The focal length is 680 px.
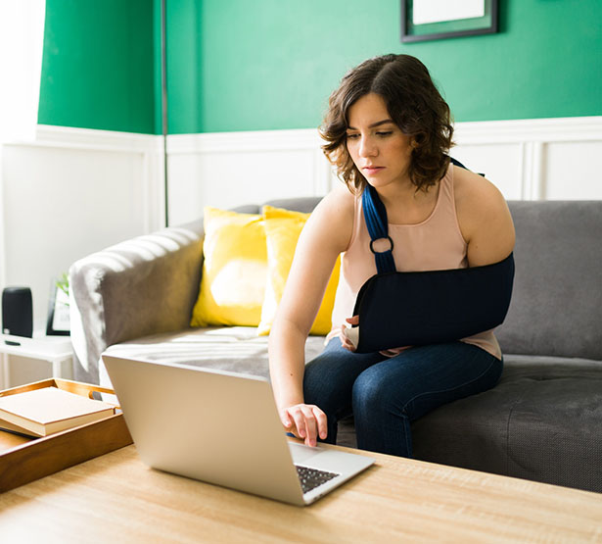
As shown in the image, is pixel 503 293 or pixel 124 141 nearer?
pixel 503 293

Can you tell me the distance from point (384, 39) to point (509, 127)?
1.96 feet

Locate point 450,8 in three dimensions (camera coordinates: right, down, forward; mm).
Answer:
(533, -937, 2426)

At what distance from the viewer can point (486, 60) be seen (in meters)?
2.42

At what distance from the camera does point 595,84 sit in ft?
7.40

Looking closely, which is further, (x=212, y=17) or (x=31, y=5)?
(x=212, y=17)

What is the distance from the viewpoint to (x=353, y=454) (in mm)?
1033

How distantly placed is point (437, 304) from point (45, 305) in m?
1.87

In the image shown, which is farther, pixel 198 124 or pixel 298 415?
pixel 198 124

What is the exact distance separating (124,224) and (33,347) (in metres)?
0.97

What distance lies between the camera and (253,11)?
287 cm

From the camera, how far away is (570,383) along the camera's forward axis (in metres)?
1.54

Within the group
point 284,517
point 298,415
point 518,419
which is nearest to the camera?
point 284,517

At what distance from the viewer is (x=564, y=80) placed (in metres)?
2.30

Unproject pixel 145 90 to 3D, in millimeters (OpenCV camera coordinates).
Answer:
(-718, -835, 3145)

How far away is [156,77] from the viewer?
319 cm

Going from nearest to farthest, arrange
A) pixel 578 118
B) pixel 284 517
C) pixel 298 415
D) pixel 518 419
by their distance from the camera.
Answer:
pixel 284 517, pixel 298 415, pixel 518 419, pixel 578 118

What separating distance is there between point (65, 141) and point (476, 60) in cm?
162

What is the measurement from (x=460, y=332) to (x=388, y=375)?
227 mm

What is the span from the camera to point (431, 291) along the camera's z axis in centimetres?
143

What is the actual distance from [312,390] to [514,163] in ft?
4.56

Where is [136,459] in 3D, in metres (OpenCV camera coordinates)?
(-0.25, 0.29, 1.05)

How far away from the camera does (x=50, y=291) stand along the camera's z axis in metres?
2.60
